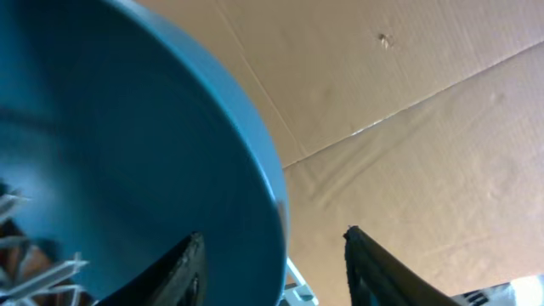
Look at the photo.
What's the as-the-crow-flies distance from the spot at pixel [102, 77] to the spot at pixel [307, 206]?
A: 21.7 centimeters
B: 45.1 centimeters
-> B: 45.1 centimeters
which is deeper the spot at pixel [102, 77] or the spot at pixel [437, 146]
A: the spot at pixel [437, 146]
B: the spot at pixel [102, 77]
-> A: the spot at pixel [437, 146]
Give the depth of the spot at pixel [134, 192] relative to the camera.
A: 19.4 centimeters
B: 30.3 centimeters
C: 47.5 centimeters
D: 74.4 centimeters
-> A: 19.4 centimeters
Need the farther of the spot at pixel [307, 206] and the spot at pixel [32, 223] from the camera.
A: the spot at pixel [307, 206]
B: the spot at pixel [32, 223]
-> A: the spot at pixel [307, 206]
Work out how far the spot at pixel [140, 283] is from the camera's viewpoint.
A: 6.0 centimeters
B: 2.9 centimeters
-> A: 6.0 centimeters
Looking at this photo, what's the depth of the spot at pixel [248, 35]?
A: 44.1 centimeters
B: 70.4 centimeters
-> A: 44.1 centimeters
How distant is the spot at pixel [134, 192] from the spot at pixel [32, 223]?
A: 7.2 centimeters
B: 11.0 centimeters
-> A: 7.2 centimeters
